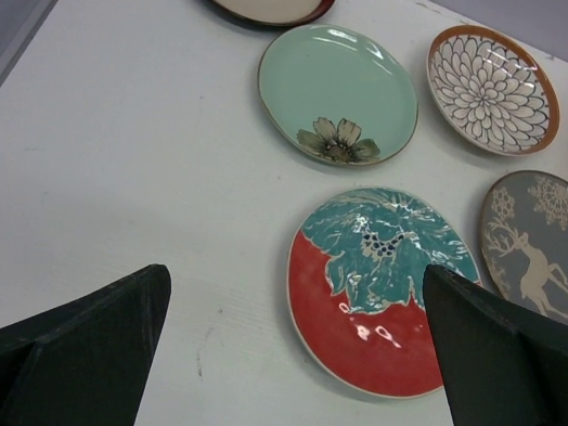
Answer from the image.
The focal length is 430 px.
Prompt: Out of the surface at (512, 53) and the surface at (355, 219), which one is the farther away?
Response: Probably the surface at (512, 53).

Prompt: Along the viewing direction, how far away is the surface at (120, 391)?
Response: About 4.5 inches.

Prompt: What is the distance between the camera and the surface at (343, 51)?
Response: The depth is 20.7 inches.

